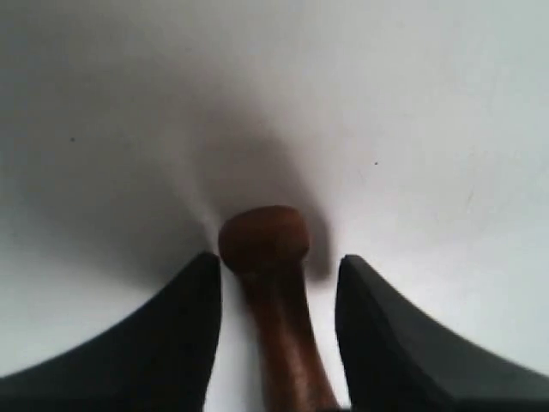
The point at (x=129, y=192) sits 113 millimeters from the camera.
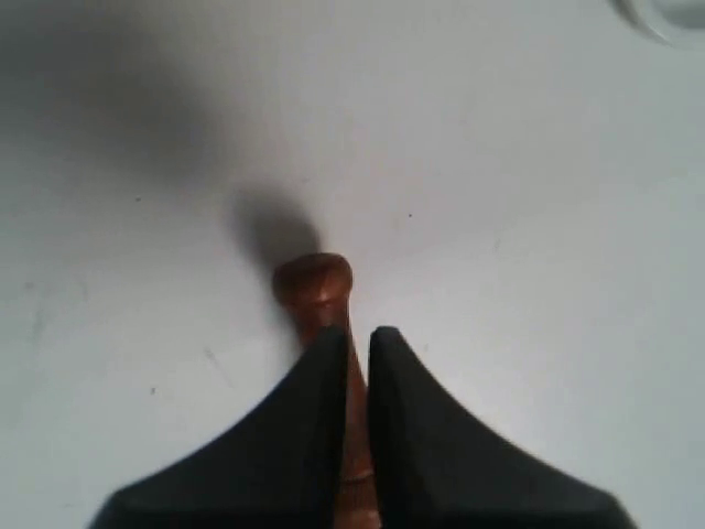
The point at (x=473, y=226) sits 190 millimeters from the camera.
